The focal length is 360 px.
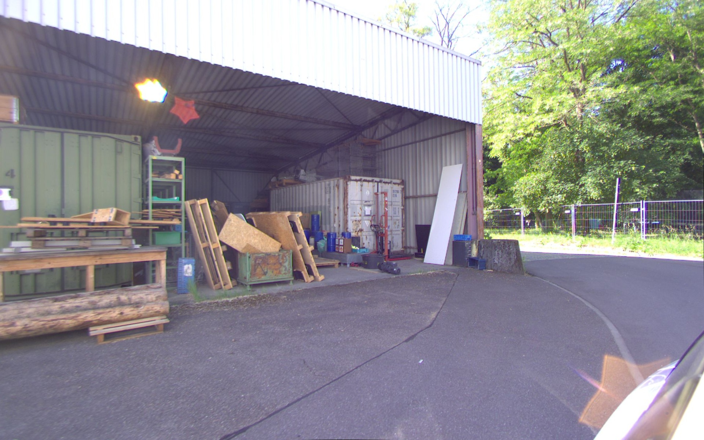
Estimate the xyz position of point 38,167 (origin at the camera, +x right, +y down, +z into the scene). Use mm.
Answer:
(-5350, -812, 6299)

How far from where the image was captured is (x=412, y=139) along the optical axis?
12.7m

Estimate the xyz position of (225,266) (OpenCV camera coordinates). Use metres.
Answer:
(-2.35, 0.93, 7.02)

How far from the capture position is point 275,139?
16.0 metres

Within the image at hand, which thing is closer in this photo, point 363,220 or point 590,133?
point 363,220

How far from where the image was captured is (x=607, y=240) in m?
16.2

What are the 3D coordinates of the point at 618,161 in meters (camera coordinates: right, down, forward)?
(12.55, -2.40, 16.86)

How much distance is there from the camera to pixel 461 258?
986cm

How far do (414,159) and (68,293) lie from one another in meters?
10.0

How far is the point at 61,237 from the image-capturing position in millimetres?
5515

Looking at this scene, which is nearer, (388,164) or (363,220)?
(363,220)

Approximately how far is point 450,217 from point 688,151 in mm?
27783

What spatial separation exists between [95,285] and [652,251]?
57.9 ft

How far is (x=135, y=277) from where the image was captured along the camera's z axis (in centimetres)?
690

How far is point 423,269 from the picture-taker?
30.2 ft

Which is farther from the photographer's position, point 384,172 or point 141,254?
point 384,172

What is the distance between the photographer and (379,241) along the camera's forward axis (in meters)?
11.3

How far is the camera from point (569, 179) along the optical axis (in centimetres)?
1889

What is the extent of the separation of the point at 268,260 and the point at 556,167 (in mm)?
18699

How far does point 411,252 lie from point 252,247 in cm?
684

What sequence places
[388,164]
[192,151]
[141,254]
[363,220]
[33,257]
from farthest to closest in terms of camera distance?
[192,151] > [388,164] > [363,220] > [141,254] > [33,257]

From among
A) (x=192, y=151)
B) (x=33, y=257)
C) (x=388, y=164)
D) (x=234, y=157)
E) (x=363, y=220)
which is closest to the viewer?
(x=33, y=257)

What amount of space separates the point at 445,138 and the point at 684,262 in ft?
24.5
